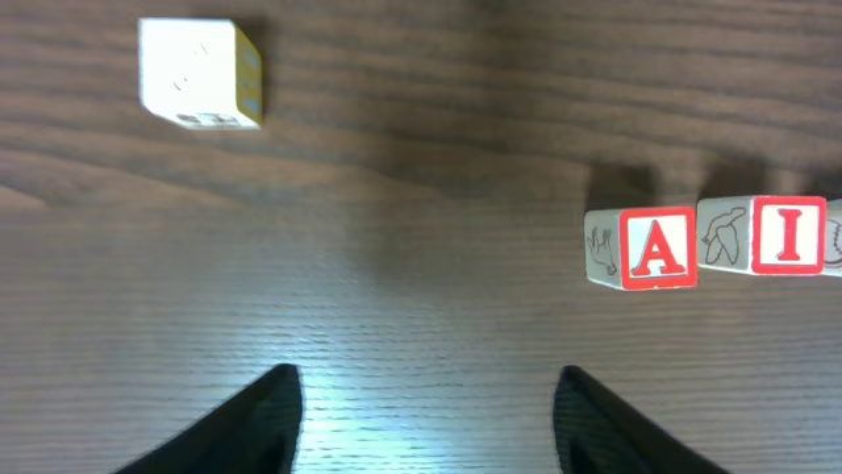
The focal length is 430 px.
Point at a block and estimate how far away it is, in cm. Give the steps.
Pixel: (638, 238)
Edge pixels: (639, 209), (642, 290)
Apparent size = √((642 − 639)² + (290 − 209)²) = 81 px
Real size ≈ 3.0 cm
Distance = focal length × real size ÷ apparent size = 430 × 3.0 ÷ 81 = 15.9 cm
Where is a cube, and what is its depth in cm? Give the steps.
Pixel: (761, 231)
Edge pixels: (761, 196), (761, 274)
Apparent size = 274 − 196 = 78 px
Real size ≈ 2.9 cm
Distance = focal length × real size ÷ apparent size = 430 × 2.9 ÷ 78 = 16.0 cm
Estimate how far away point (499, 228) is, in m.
0.182
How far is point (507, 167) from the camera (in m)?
0.181
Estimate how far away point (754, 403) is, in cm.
19.2
